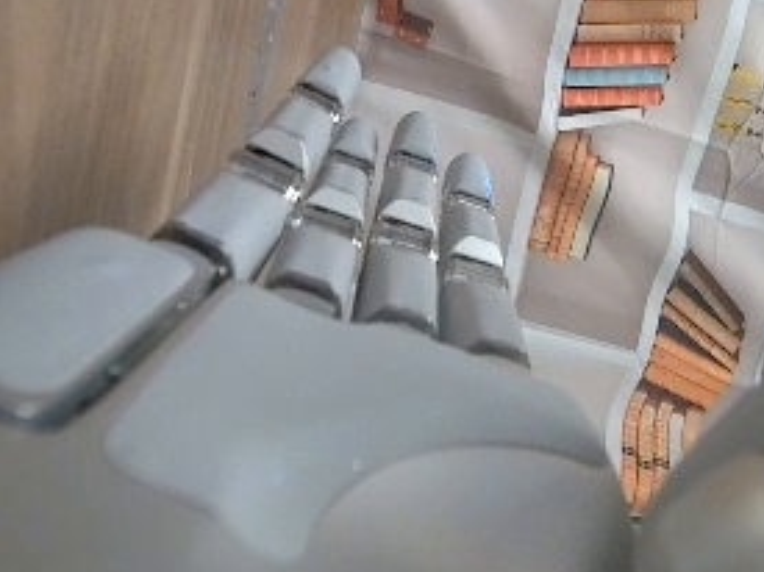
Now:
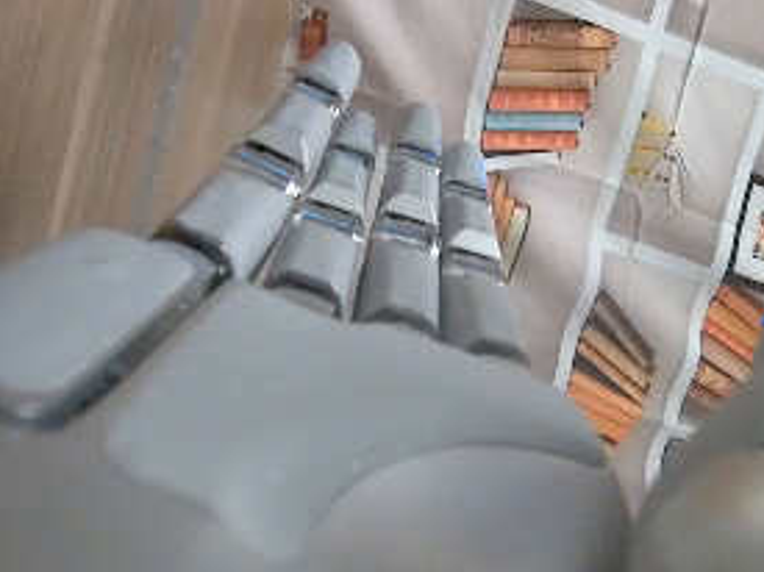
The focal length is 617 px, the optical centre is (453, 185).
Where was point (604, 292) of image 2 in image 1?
[691, 254]
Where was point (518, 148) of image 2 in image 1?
[599, 105]
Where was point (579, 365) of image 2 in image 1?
[664, 329]
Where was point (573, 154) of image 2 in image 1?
[658, 109]
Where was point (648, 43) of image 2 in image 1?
out of view
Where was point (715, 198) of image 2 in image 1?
out of view
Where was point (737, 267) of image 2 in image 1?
out of view
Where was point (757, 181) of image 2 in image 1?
out of view
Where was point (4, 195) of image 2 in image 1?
[130, 132]
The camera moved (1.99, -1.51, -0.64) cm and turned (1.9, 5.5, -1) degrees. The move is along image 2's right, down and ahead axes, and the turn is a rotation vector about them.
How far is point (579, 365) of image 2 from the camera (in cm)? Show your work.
Same point in image 1: (664, 329)
Lens distortion: small, but non-square pixels can throw off triangulation
Depth ≈ 66.8 cm
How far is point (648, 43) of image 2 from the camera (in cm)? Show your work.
Same point in image 1: out of view, so can't triangulate
Depth ≈ 61.3 cm
